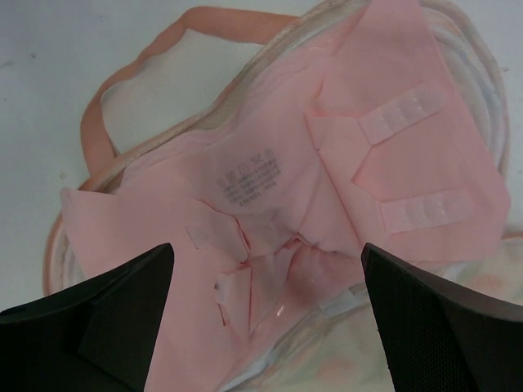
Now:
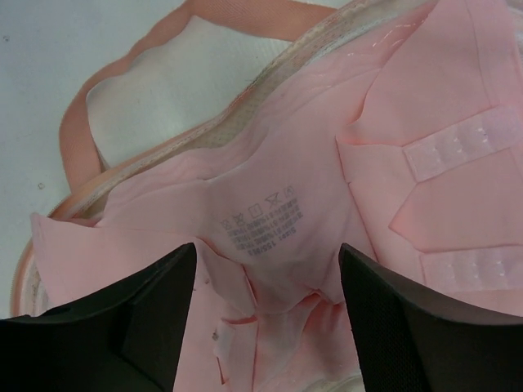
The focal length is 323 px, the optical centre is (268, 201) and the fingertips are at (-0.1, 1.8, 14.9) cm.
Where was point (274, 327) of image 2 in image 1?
[264, 268]
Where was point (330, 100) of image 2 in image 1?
[297, 83]
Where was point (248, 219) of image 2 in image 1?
[238, 175]
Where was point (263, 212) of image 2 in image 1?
[249, 169]
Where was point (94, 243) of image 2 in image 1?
[114, 209]
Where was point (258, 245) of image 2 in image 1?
[247, 196]
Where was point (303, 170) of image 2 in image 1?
[279, 135]
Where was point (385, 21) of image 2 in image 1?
[335, 22]
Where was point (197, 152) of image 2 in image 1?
[195, 132]
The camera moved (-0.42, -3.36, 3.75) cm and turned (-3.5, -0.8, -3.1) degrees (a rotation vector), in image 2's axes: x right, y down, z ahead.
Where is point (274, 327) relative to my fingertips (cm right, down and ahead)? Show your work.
Same point in image 1: (264, 268)
Lens distortion: small
Without the rotation = (264, 268) rotated by (3.5, 0.8, 3.1) degrees = (265, 247)
Shift in y = 247 - 327 = -80 px
Pixels from centre = 247 - 201 = 46 px
Depth = (focal length · move down - pixels from centre · move ahead) / shift = (323 · (-3.36) - 46 · 3.75) / (-80) = (-1085.28 - 172.5) / (-80) = -1257.78 / (-80) = 15.7 cm
Right of the camera = (x - centre x) · depth / focal length = (274 - 268) · 15.7 / 323 = 0.3 cm
Down from the camera = (y - centre y) · depth / focal length = (327 - 201) · 15.7 / 323 = 6.1 cm
From the fingertips = (right, down, depth) - fingertips = (0.3, 6.1, 15.7) - (-0.1, 1.8, 14.9) = (0.4, 4.3, 0.8) cm
Would the fingertips close on that exact spot? no
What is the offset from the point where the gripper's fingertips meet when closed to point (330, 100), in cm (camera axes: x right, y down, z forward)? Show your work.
Same point in image 1: (297, 83)
Lens distortion: small
Without the rotation = (297, 83) rotated by (3.5, 0.8, 3.1) degrees = (309, 62)
Shift in y = 62 - 100 = -38 px
Pixels from centre = 62 - 201 = -139 px
Depth = (focal length · move down - pixels from centre · move ahead) / shift = (323 · (-3.36) - (-139) · 3.75) / (-38) = (-1085.28 - (-521.25)) / (-38) = -564.03 / (-38) = 14.8 cm
Right of the camera = (x - centre x) · depth / focal length = (330 - 268) · 14.8 / 323 = 2.8 cm
Down from the camera = (y - centre y) · depth / focal length = (100 - 201) · 14.8 / 323 = -4.6 cm
From the fingertips = (right, down, depth) - fingertips = (2.8, -4.6, 14.8) - (-0.1, 1.8, 14.9) = (2.9, -6.4, -0.1) cm
Would the fingertips close on that exact spot? no
